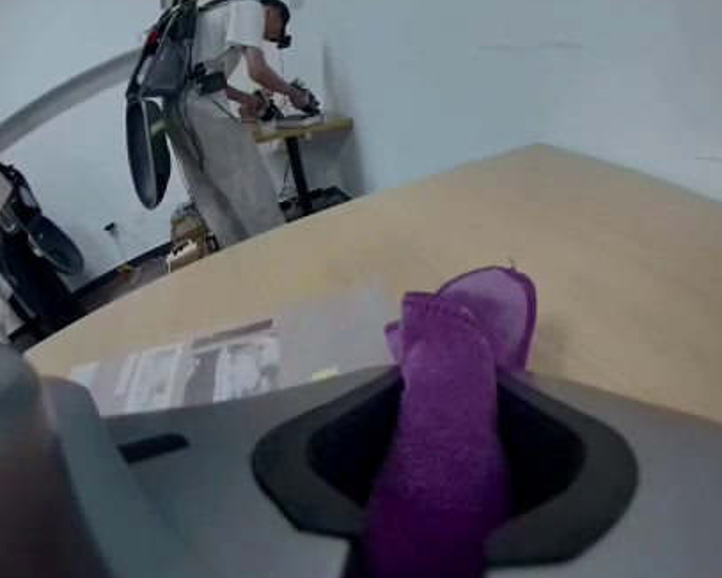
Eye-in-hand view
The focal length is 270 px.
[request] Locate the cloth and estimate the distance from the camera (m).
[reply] column 449, row 413, 0.079m
